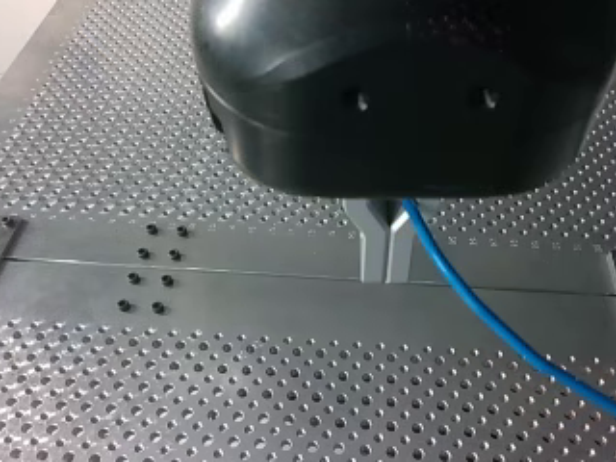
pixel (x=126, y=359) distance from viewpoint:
19.5 inches
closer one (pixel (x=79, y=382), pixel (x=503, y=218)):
Pixel (x=79, y=382)
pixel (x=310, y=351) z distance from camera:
19.4 inches
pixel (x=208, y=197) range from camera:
24.3 inches
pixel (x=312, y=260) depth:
22.0 inches
